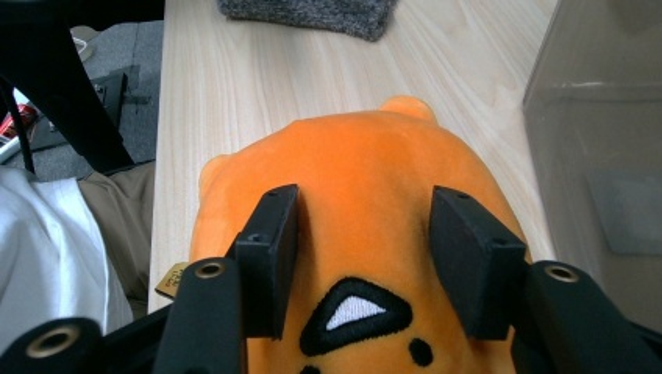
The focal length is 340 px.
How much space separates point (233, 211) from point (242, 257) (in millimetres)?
42

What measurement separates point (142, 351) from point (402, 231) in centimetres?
6.7

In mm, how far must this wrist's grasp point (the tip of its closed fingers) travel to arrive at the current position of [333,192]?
15

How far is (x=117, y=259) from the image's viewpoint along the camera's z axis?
29.7cm

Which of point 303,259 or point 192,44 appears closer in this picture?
point 303,259

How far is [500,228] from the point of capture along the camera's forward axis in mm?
74

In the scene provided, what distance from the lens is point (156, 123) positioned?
1179mm

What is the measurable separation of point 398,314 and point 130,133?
4.323ft

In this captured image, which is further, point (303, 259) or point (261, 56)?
point (261, 56)

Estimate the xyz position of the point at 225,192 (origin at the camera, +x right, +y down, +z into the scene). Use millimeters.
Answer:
(-36, 2, 116)

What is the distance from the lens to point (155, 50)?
1.384 meters

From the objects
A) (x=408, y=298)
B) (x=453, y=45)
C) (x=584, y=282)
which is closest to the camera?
(x=584, y=282)

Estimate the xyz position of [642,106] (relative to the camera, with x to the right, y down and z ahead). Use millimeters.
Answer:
(201, -52, 218)

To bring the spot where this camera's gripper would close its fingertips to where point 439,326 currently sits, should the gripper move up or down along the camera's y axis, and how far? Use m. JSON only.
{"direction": "down", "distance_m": 0.029}

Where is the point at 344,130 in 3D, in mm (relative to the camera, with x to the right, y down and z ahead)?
(5, -21, 125)

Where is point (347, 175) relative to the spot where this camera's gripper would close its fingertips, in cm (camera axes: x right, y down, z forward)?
(-0.4, -1.0, -0.8)

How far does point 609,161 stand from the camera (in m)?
0.201

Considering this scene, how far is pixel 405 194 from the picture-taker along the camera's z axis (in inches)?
4.14

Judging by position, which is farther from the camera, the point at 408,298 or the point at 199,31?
the point at 199,31

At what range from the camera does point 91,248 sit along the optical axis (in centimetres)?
28.4

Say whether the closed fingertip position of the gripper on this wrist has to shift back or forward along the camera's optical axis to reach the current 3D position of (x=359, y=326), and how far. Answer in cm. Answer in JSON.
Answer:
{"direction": "back", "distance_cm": 3.0}

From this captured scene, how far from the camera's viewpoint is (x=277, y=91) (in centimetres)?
26.0

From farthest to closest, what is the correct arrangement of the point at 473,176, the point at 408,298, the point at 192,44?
1. the point at 192,44
2. the point at 473,176
3. the point at 408,298

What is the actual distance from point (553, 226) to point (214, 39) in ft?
0.971

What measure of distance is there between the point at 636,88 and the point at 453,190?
0.224 metres

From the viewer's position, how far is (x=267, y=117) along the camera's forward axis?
0.247 metres

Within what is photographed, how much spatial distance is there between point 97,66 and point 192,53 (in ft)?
4.678
